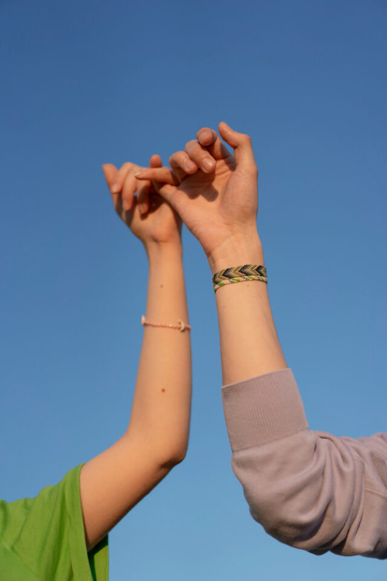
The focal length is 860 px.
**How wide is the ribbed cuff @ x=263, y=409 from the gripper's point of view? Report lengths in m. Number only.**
0.083

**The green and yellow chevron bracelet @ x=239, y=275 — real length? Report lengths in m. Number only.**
0.061

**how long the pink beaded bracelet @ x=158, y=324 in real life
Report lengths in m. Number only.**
0.066

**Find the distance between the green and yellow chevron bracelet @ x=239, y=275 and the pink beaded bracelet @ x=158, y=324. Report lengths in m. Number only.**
0.187

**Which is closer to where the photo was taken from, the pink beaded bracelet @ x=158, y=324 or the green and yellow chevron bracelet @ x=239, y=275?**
green and yellow chevron bracelet

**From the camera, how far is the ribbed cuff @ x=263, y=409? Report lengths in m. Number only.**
0.882

